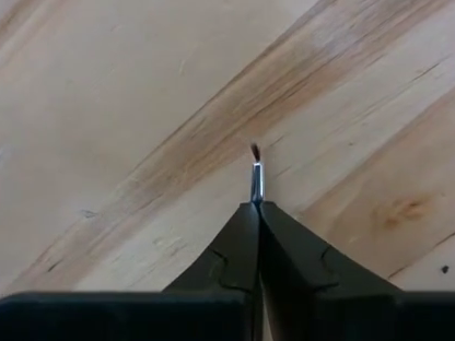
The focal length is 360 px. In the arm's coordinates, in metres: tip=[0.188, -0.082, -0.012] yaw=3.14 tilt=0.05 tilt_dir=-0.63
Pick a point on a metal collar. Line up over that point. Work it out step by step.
Metal collar: pixel (256, 186)
Spot straight below the gripper: (257, 209)
Error right in the picture ~ -0.001 m
Error up in the picture ~ 0.008 m
Picture right, in the arm's axes = (cos(yaw), sin(yaw)) = (cos(3.14), sin(3.14)) = (-1.000, 0.002)
Picture up, in the arm's axes = (-sin(yaw), cos(yaw)) = (-0.002, -1.000)
Move = error right * picture right + error up * picture up = -0.001 * (-1.000, 0.002) + 0.008 * (-0.002, -1.000) = (0.001, -0.008) m
Target = tip + move = (0.188, -0.082) + (0.001, -0.008) = (0.189, -0.090) m
Length of the move = sqrt(0.001**2 + (-0.008)**2) = 0.008 m
Lined up to begin with (within 0.02 m)? 0.008 < 0.02, so yes
